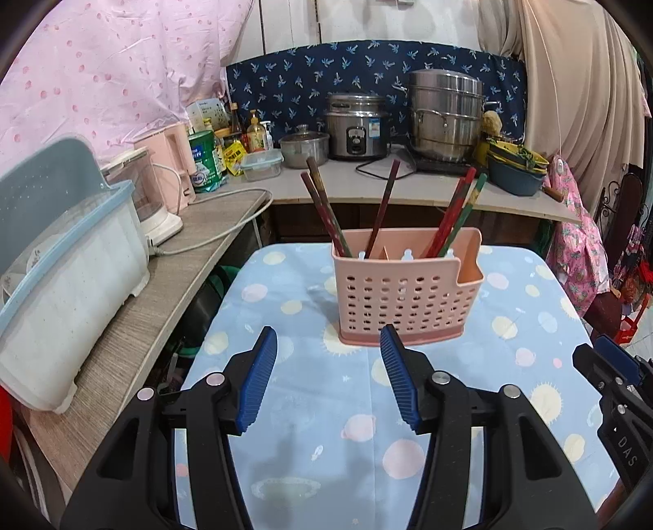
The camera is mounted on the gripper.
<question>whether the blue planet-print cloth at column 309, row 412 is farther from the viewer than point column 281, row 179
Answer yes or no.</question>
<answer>No</answer>
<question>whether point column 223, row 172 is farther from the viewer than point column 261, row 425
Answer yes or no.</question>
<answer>Yes</answer>
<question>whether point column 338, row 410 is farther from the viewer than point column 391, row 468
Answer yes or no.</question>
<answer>Yes</answer>
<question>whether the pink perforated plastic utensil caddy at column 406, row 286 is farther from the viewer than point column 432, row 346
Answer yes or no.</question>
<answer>No</answer>
